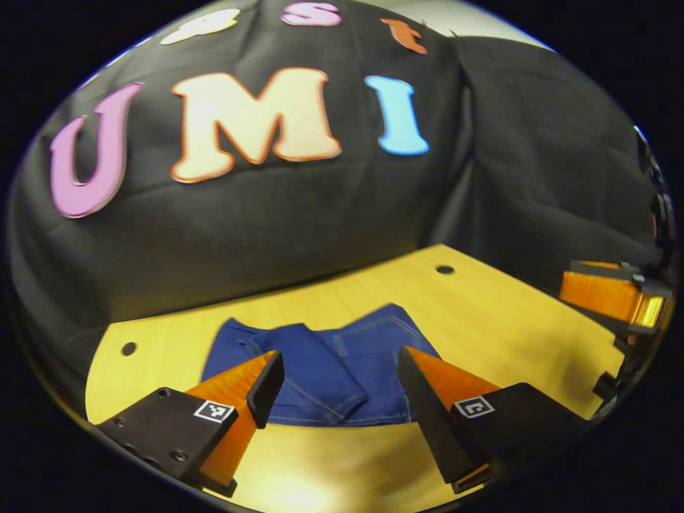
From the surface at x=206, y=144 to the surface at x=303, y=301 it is 41.0cm.
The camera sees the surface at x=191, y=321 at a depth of 40.7cm.
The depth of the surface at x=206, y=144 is 28.8cm.
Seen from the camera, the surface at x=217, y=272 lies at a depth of 41.7cm.
